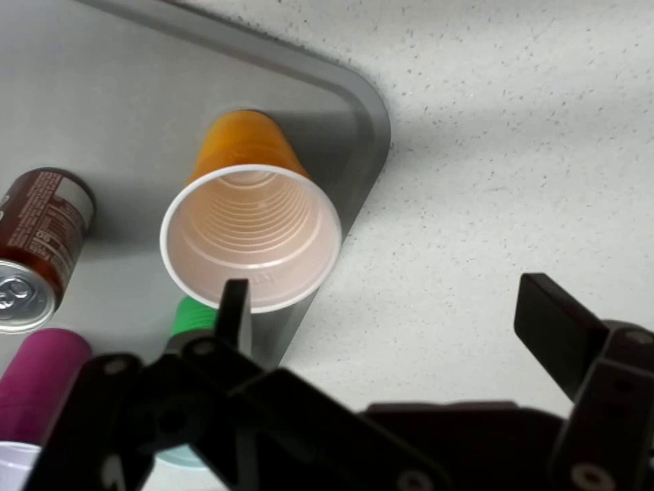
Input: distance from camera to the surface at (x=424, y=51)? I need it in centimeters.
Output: It's roughly 33.3 centimeters from the lens.
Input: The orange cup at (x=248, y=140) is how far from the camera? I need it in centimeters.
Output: 27.0 centimeters from the camera.
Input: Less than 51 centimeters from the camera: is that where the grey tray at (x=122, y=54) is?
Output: yep
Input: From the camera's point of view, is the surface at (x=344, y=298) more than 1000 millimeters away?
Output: nope
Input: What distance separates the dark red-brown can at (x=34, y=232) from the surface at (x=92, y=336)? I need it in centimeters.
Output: About 18.1 centimeters.
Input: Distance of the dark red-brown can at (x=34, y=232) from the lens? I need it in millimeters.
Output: It's roughly 272 millimeters from the lens.
